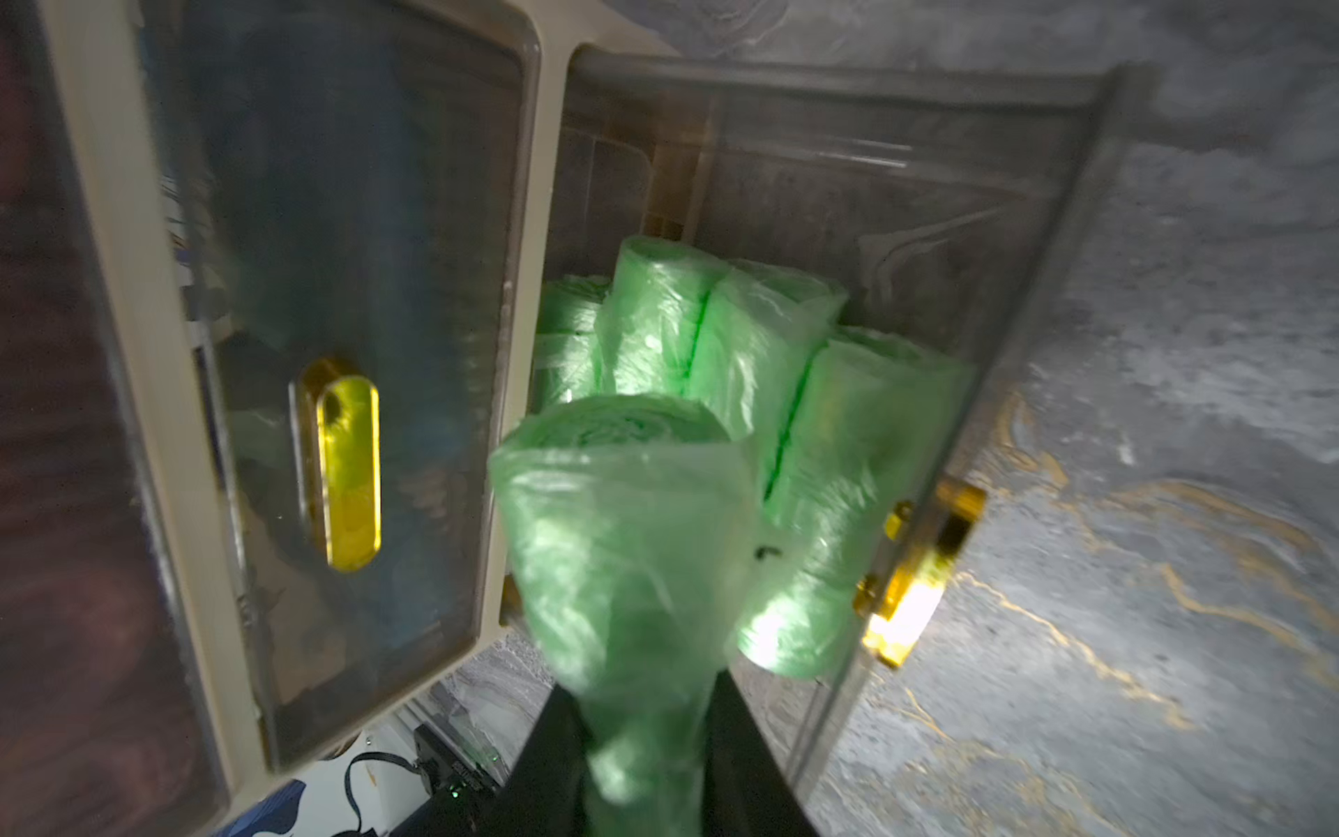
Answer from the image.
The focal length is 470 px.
Q: Estimate the physical length of the gold handle at 337,402 from the picture. (in inches)
A: 2.0
